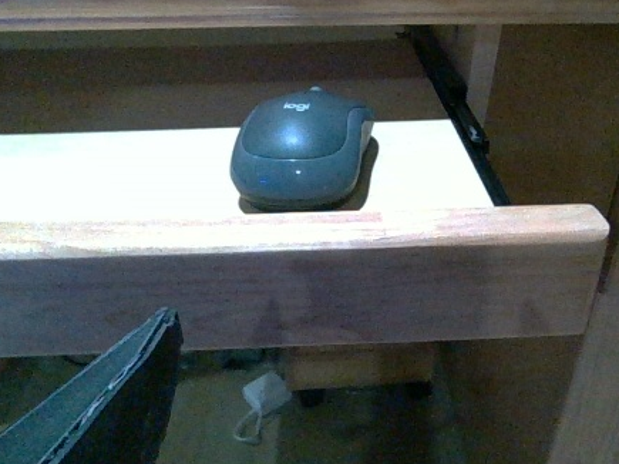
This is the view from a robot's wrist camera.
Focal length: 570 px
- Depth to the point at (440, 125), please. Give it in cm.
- The depth is 31.6 cm.
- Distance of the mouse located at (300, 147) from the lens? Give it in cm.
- 23.3 cm or so.
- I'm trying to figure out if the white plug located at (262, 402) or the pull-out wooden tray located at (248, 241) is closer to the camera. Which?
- That would be the pull-out wooden tray.
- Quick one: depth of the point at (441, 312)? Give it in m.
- I'd estimate 0.209 m.
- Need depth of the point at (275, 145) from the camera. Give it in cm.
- The depth is 23.5 cm.
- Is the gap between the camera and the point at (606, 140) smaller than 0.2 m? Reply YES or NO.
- NO
